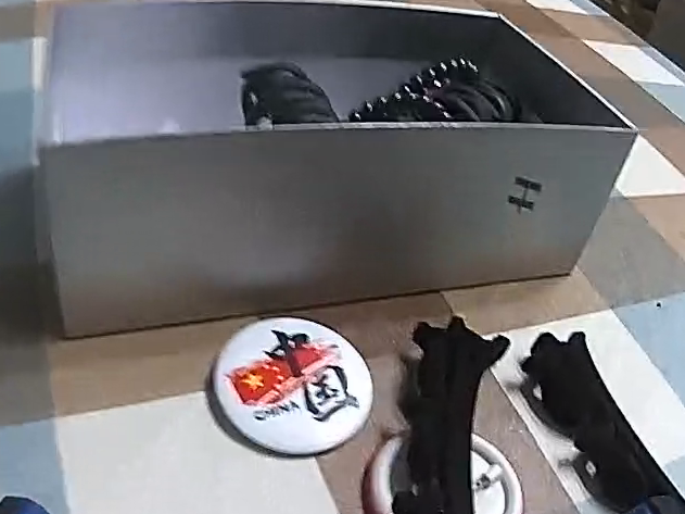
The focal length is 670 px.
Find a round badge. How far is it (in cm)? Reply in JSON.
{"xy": [290, 386], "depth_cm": 17.7}
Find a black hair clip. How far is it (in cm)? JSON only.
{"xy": [458, 355], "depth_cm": 18.6}
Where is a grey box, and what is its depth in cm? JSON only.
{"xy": [175, 214], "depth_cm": 16.4}
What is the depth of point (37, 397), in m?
0.166
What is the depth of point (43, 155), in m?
0.138
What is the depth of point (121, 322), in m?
0.183
